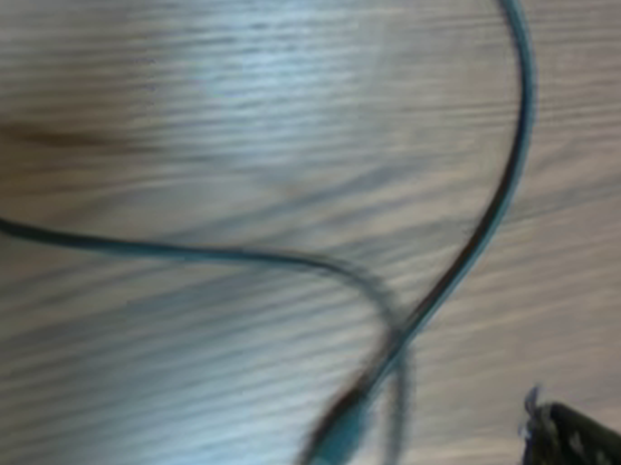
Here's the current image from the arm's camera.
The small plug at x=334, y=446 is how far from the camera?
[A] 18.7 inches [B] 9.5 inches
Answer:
B
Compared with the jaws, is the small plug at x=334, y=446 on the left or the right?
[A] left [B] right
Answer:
B
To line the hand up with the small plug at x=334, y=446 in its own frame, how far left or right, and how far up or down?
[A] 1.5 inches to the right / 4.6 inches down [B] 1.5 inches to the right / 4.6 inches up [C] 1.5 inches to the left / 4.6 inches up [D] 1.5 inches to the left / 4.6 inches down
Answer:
A
